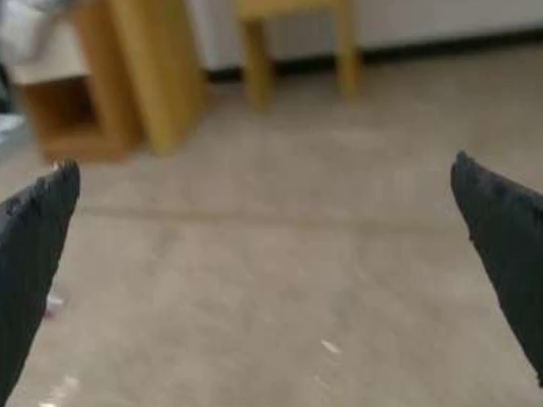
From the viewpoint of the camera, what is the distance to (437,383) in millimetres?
772

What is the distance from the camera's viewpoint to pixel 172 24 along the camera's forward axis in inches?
64.76

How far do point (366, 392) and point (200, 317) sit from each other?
37.5 centimetres

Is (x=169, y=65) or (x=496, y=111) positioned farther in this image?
(x=169, y=65)

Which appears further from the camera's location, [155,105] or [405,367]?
[155,105]

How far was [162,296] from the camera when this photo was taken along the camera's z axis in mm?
1065

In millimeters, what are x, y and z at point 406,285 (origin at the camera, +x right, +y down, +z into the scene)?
(261, 118, 930)

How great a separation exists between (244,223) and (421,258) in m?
0.442

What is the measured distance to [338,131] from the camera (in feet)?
4.629

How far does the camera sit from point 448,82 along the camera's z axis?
1.461 metres

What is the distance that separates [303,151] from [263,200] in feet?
0.678

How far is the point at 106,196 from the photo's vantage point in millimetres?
1481

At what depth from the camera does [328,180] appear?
123.9 cm

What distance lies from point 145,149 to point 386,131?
33.36 inches

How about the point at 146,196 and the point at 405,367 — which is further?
the point at 146,196

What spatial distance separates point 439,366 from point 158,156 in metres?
1.091

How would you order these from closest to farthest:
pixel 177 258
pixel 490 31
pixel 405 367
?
pixel 405 367, pixel 177 258, pixel 490 31

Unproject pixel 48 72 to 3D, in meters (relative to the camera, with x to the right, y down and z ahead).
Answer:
(-0.790, -0.350, 1.558)

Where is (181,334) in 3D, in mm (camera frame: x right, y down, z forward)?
(-191, 206, 971)

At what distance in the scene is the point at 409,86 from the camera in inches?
58.83

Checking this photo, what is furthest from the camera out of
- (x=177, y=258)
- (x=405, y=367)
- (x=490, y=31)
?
(x=490, y=31)

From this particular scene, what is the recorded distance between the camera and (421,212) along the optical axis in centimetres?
106.5

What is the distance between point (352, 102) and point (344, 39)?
0.508ft
